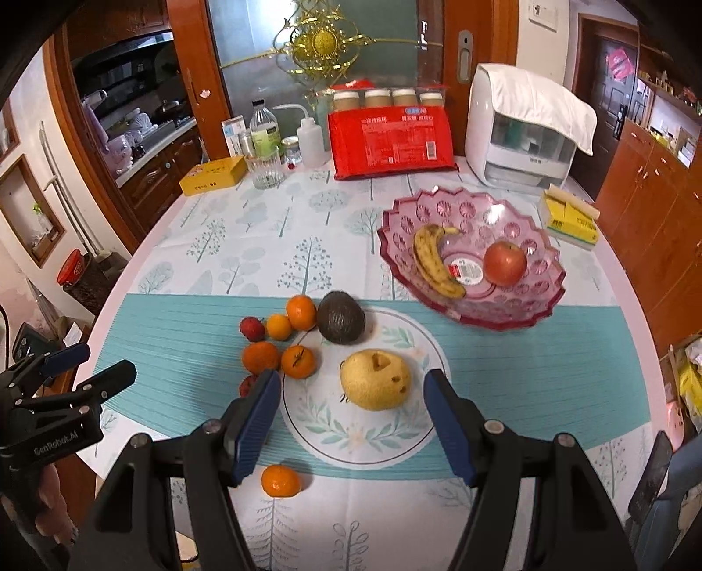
- depth at the point at (472, 361): 30.3 cm.
- depth at the point at (123, 273): 45.4 cm.
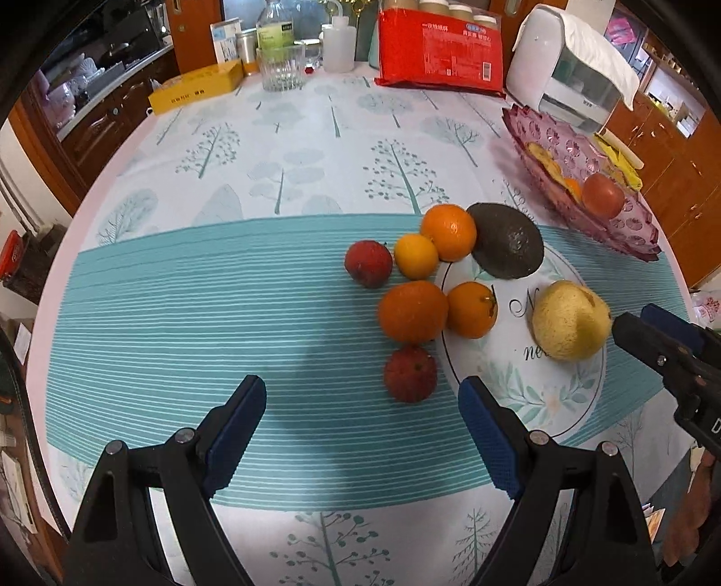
- depth at the point at (183, 409): 15.8 cm.
- depth at the point at (568, 369): 18.8 cm.
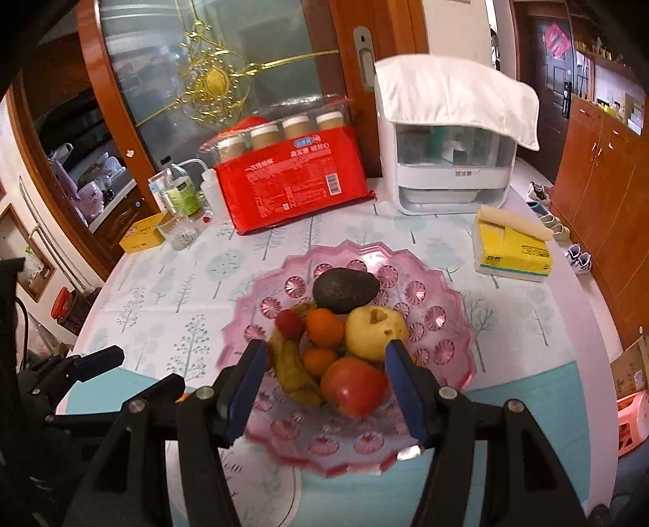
- depth at the point at (482, 358): 25.7 cm.
- depth at the point at (372, 358): 24.6 cm.
